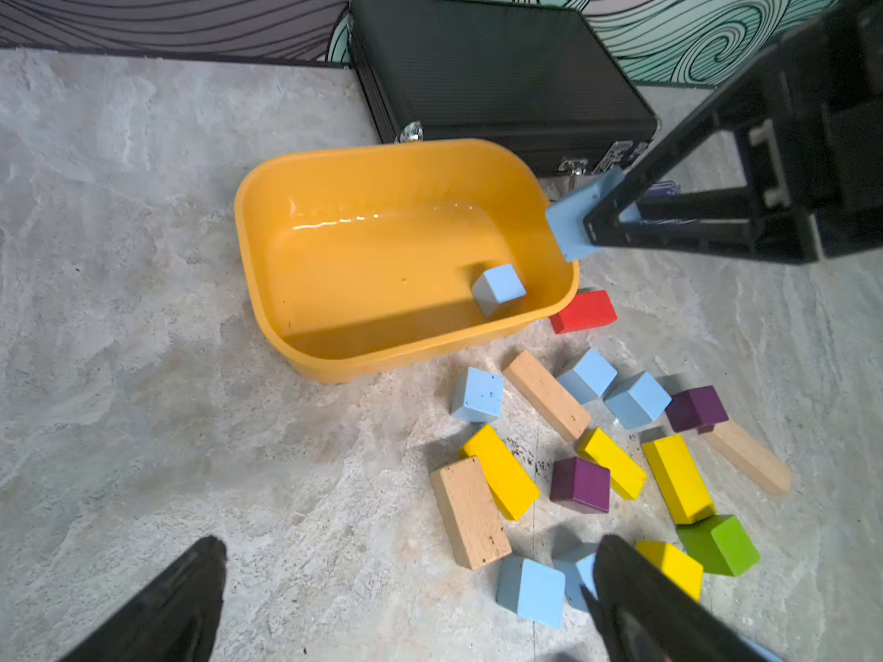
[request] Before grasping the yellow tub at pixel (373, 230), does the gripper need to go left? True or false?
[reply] true
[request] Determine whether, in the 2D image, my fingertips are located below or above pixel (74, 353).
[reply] below
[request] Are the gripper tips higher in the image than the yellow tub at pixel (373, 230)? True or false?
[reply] false
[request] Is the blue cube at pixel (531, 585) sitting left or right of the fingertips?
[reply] right
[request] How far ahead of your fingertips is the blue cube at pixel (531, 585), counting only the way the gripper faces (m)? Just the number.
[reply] 0.078
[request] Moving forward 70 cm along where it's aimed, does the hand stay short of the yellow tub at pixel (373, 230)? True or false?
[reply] false
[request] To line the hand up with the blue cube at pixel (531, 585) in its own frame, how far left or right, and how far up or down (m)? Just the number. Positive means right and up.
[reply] [0.076, -0.144]
